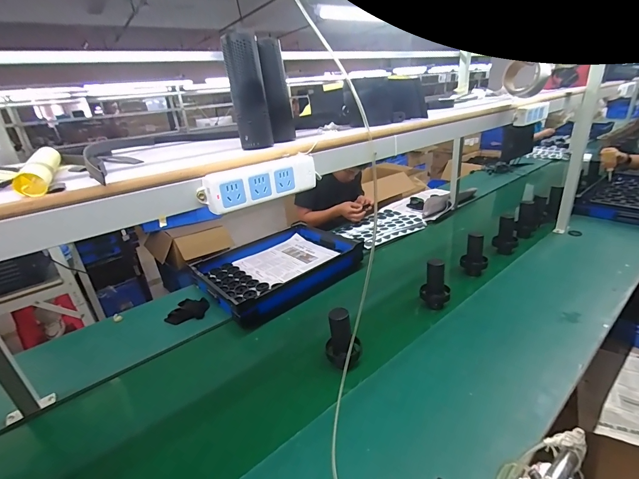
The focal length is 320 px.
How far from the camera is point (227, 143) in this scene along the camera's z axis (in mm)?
1034

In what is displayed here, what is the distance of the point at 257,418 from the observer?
33.03 inches

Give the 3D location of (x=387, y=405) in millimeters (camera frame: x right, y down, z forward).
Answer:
(161, 394, 759)

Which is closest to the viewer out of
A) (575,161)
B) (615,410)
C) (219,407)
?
(219,407)

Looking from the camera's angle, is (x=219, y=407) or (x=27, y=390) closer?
(x=219, y=407)

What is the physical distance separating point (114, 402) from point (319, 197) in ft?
4.254

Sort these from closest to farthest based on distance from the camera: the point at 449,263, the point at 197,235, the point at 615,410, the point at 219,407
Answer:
the point at 219,407
the point at 615,410
the point at 449,263
the point at 197,235

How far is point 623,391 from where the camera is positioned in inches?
43.31

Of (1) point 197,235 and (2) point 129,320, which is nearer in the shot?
(2) point 129,320

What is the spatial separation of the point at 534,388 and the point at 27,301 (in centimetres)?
195.3

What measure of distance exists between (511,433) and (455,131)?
0.687m

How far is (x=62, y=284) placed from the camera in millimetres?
1503

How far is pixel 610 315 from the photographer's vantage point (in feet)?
3.198

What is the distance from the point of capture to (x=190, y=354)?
1.056 metres

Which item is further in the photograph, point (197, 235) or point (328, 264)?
point (197, 235)

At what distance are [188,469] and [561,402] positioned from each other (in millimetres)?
860

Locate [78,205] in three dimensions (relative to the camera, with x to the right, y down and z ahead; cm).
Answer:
(-27.6, -3.9, 36.6)

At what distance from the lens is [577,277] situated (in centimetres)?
120.7

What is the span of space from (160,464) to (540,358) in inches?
37.47

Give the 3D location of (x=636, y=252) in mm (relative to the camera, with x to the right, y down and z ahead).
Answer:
(1270, 51, 1279)

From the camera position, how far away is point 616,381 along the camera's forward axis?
1.135 metres

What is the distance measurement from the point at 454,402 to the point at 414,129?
64.2cm

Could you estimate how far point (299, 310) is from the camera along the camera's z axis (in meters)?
1.144
